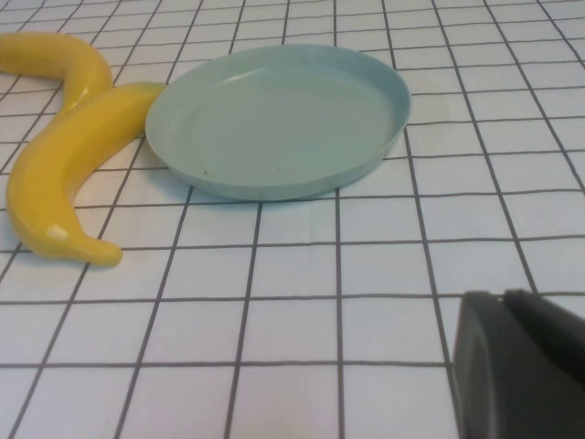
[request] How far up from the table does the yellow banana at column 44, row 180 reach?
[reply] ~3.8 centimetres
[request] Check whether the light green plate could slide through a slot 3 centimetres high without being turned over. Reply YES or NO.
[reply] YES
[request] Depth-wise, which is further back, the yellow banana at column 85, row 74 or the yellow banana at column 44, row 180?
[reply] The yellow banana at column 85, row 74
